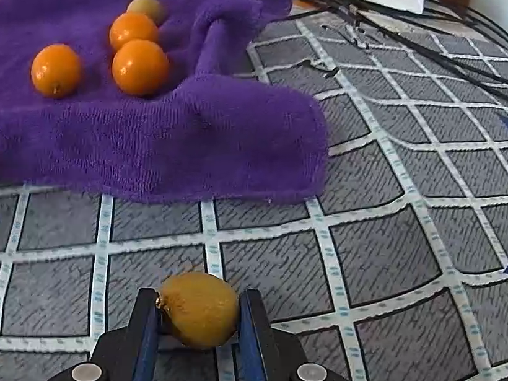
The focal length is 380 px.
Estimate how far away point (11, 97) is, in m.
0.21
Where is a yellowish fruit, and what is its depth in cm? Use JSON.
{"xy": [199, 306], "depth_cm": 10.6}
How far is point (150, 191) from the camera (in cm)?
15.6
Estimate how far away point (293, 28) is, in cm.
24.9
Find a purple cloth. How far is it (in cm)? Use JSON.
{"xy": [217, 135], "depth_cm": 14.4}
